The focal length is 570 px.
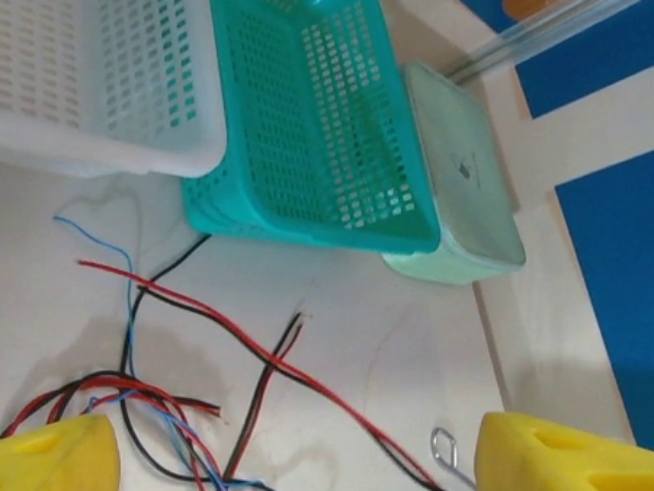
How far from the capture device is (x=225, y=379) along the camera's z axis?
1.433 ft

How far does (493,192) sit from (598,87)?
0.787ft

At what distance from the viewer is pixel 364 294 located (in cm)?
61.6

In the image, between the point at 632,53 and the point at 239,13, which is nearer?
the point at 239,13

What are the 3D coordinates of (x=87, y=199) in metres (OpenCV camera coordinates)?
(-0.169, -0.032, 0.391)

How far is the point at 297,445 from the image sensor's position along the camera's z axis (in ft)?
1.551

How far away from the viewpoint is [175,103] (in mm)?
375

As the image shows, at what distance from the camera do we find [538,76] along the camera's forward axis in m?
0.888

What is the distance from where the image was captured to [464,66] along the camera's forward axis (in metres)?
0.939

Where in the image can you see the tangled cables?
(178,414)

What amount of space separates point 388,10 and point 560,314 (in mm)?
490

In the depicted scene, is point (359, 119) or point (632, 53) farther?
point (632, 53)

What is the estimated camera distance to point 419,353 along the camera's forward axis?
664 mm

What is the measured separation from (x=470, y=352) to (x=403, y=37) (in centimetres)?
46.5

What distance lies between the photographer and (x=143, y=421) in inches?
14.65

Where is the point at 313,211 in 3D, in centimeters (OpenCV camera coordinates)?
(-1.5, -3.5, 59.0)

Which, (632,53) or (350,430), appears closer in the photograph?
(350,430)

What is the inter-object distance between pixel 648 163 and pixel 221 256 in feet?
2.012
